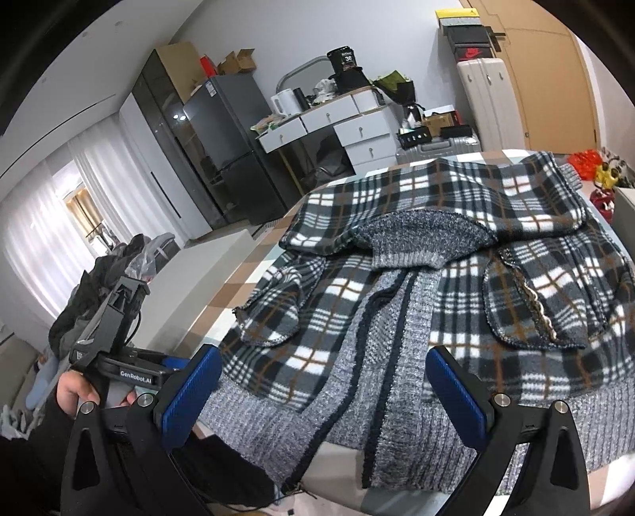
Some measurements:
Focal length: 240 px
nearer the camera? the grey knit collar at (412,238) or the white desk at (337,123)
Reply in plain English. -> Of the grey knit collar at (412,238) and the white desk at (337,123), the lower depth value goes to the grey knit collar.
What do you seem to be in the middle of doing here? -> I seem to be handling or folding a garment that is laid out on a bed.
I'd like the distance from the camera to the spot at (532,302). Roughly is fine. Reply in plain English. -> The camera sees the spot at (532,302) at a depth of 16cm.
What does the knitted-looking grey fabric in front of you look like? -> It has a flecked, mottled texture in light and dark grey.
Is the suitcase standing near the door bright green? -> No, the suitcase standing near the door is a pale, whitish colour.
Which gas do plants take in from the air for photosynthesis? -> Carbon dioxide
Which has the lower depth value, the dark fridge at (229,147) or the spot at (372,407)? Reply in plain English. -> Of the dark fridge at (229,147) and the spot at (372,407), the lower depth value goes to the spot at (372,407).
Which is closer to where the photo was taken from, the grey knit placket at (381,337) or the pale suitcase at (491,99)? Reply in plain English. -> The grey knit placket at (381,337) and the pale suitcase at (491,99) differ in depth, and the closer of them is the grey knit placket.
